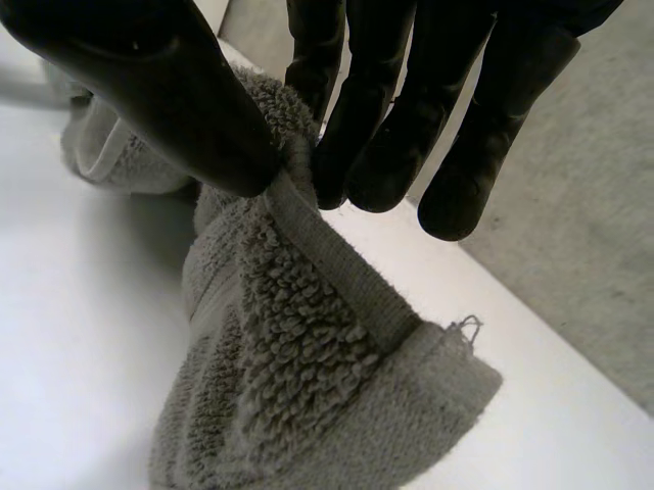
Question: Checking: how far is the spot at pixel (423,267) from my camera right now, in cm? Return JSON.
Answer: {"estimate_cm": 58.3}

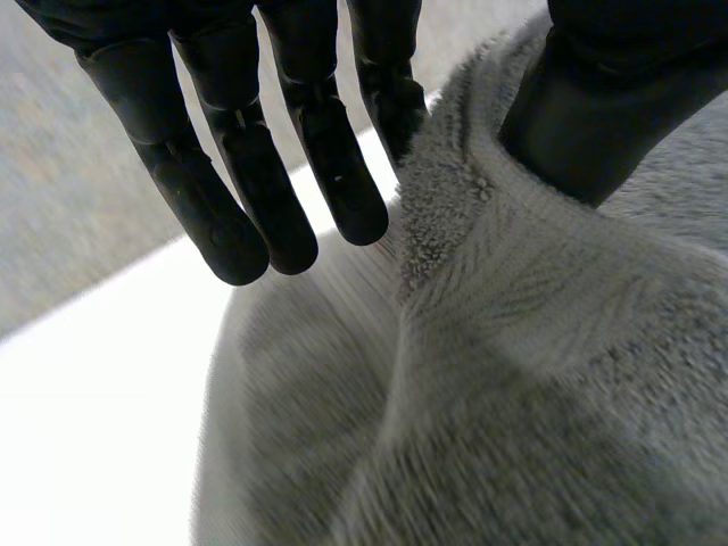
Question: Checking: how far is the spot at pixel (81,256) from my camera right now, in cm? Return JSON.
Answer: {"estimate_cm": 54.3}

